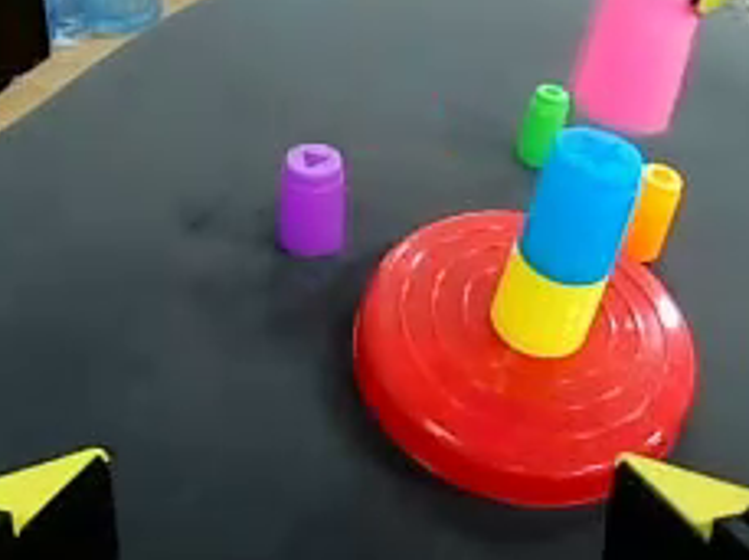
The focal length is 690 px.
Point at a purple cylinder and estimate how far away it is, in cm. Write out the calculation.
Location: (315, 188)
Edges: (312, 145), (312, 253)
Apparent span = 253 - 145 = 108 px
Actual span ≈ 5.9 cm
Distance from the camera = focal length * actual span / apparent span = 690 * 5.9 / 108 = 37.7 cm
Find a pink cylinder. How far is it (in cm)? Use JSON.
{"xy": [629, 67], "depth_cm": 22.3}
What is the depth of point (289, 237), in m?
0.377
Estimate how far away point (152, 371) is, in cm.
30.7
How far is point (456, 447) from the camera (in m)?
0.268
